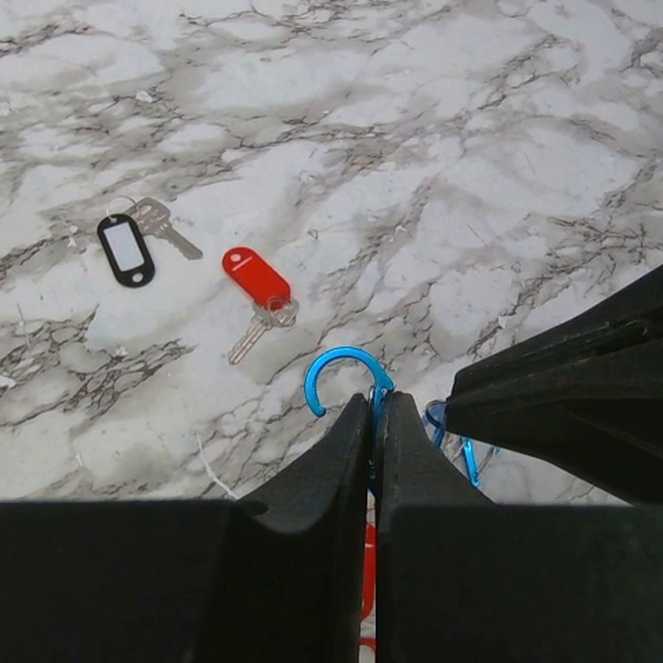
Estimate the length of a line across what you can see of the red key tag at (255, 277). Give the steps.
Physical size ≈ 2.1 cm
Edge pixels: (244, 289), (269, 265)
Size in the image = √((269 - 244)² + (289 - 265)²) = 35 px
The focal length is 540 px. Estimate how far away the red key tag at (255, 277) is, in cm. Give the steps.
Depth = focal length · physical size / size in the image = 540 · 2.1 / 35 = 32.4 cm
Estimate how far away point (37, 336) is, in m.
0.287
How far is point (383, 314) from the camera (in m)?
0.334
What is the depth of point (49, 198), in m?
0.318
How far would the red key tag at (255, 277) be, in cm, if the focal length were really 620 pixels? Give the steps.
Depth = focal length · physical size / size in the image = 620 · 2.1 / 35 = 37.2 cm
